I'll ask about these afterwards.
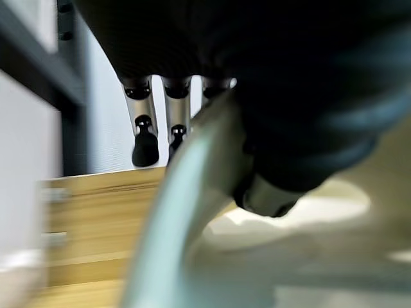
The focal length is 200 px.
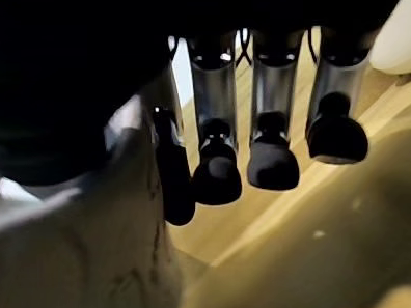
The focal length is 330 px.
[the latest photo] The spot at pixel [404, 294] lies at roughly 0.091 meters from the camera.
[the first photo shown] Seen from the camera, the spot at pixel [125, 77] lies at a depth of 0.092 meters.
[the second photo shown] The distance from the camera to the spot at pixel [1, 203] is 0.076 meters.
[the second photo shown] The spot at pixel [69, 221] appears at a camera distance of 0.063 meters.
